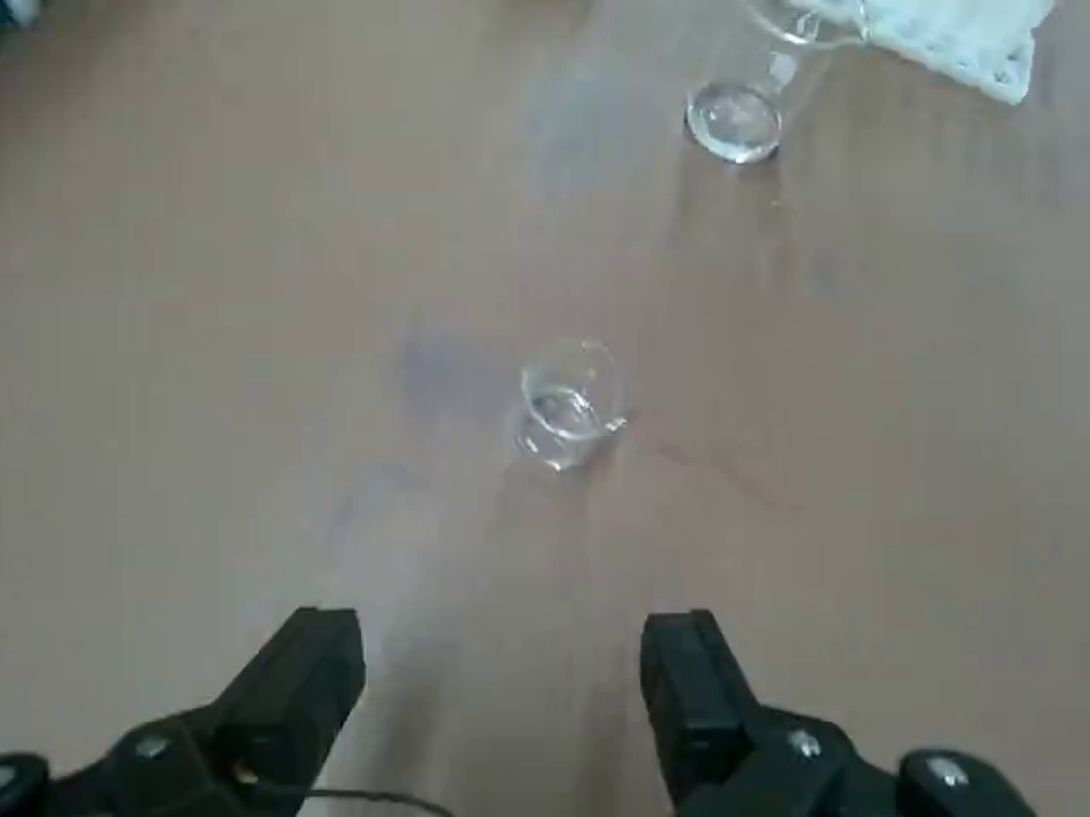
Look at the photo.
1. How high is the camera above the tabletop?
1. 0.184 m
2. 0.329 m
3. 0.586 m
2.
